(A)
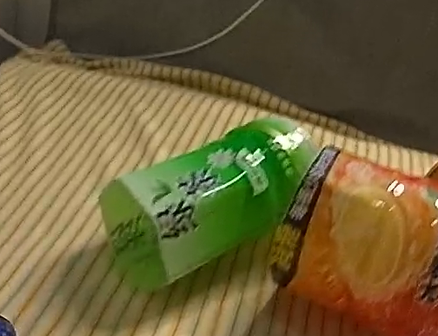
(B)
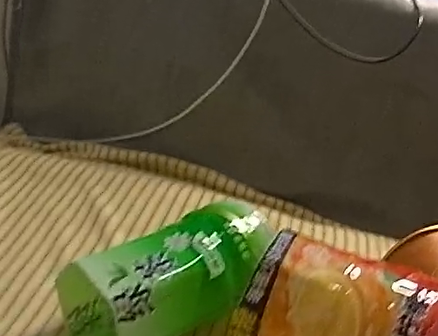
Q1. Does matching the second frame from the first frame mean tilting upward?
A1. yes

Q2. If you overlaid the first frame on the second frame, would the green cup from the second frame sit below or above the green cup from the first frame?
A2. below

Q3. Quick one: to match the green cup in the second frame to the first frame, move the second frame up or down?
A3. up

